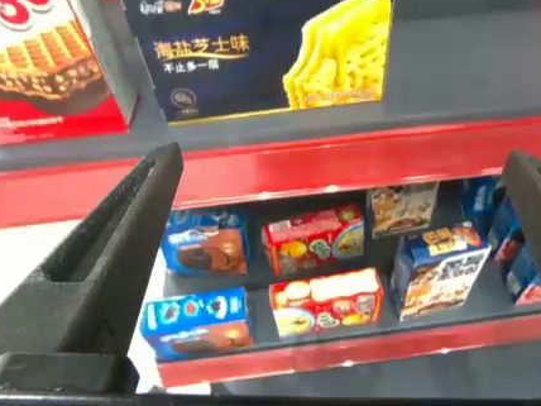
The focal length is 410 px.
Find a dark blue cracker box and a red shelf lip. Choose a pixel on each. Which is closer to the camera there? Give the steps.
Dark blue cracker box: at (261, 25), depth ≈ 24.0 cm
Red shelf lip: at (459, 149), depth ≈ 28.8 cm
Compare the depths: 24.0 < 28.8
Closer: dark blue cracker box
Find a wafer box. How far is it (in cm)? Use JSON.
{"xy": [8, 22], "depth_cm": 21.7}
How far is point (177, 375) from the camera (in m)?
0.54
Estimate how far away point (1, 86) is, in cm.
24.1
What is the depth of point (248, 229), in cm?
62.0
